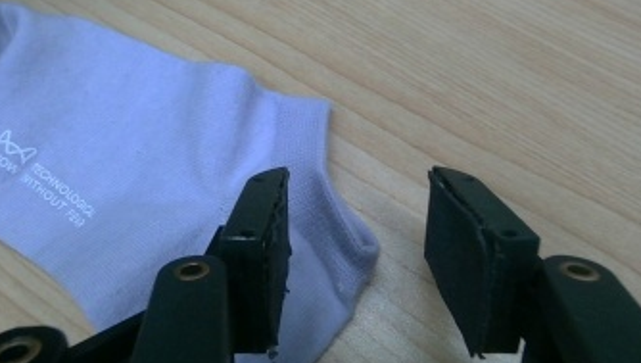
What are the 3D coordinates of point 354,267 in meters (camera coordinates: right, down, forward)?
(0.009, 0.022, 0.109)

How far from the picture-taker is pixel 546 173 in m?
0.12

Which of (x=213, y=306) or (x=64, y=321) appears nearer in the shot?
(x=213, y=306)

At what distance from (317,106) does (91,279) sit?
0.267ft

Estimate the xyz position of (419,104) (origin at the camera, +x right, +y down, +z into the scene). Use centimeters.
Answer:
(3.3, -2.6, 14.0)

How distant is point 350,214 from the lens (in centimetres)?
11.5

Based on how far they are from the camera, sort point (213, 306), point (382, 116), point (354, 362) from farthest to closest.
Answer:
point (382, 116)
point (354, 362)
point (213, 306)

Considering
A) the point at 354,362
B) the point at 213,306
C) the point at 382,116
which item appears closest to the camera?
the point at 213,306

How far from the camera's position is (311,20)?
16.1 centimetres

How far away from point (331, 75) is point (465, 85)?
46 mm

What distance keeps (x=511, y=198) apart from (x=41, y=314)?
5.46 inches

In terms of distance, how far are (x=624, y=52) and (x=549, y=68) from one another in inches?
1.07

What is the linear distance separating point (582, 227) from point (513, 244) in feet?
0.21

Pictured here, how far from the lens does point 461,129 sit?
13.4 cm

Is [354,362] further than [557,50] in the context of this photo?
No

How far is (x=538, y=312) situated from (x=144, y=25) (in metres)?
0.17

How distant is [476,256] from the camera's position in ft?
0.24

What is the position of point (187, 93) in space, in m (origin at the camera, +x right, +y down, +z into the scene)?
(-0.044, -0.029, 0.137)

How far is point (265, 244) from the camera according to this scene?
0.237 feet

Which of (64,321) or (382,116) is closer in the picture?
(64,321)

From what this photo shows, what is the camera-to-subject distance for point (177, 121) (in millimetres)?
133

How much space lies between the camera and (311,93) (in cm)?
14.5

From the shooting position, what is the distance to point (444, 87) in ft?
0.47
